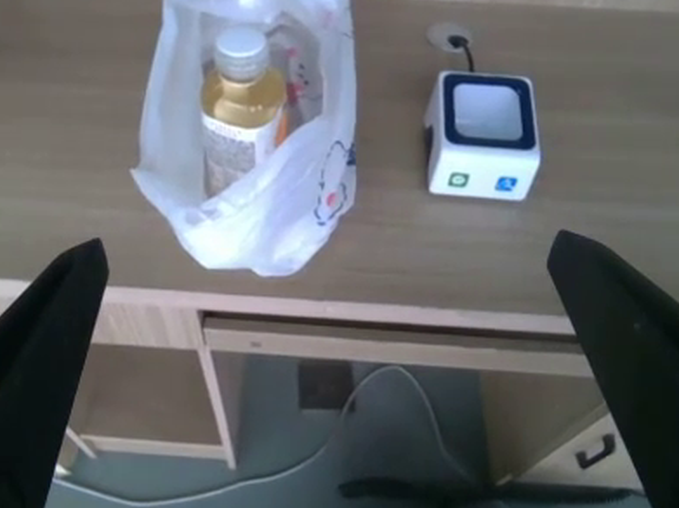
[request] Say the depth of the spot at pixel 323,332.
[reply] ~58.9 cm.
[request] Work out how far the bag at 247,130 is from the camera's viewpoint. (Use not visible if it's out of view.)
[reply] ~44.1 cm.
